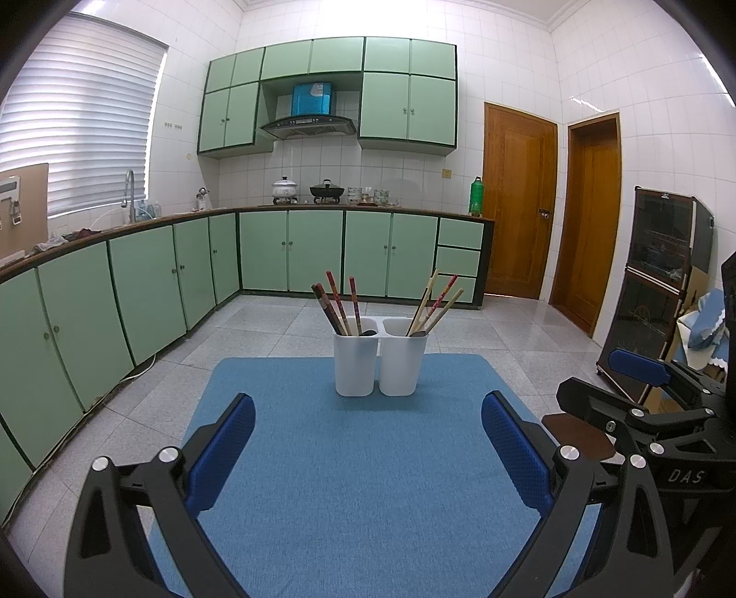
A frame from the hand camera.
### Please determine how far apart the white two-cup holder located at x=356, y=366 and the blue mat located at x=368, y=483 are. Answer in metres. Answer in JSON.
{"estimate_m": 0.19}

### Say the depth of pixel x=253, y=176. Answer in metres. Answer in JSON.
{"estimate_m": 2.46}

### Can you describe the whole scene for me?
A blue-covered surface in the foreground holds a pair of joined white cups with thin sticks in them, and dark gripper parts with blue pads reach in from the edges. Behind it, pale green cabinets with a dark countertop run along white tiled walls, with pots on a stove under a range hood. There is a window with blinds on the left, and two brown wooden doors and a dark cabinet on the right.

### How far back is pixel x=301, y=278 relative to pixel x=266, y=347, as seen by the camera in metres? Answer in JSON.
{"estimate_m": 0.73}

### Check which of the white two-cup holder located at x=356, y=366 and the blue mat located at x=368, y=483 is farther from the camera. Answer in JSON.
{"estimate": "white two-cup holder"}

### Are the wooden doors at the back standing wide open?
No, the wooden doors look closed.

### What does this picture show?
It shows a tiled kitchen with green cabinets, seen past dark gripper jaws, with a blue-covered table holding a white double cup of sticks in front.

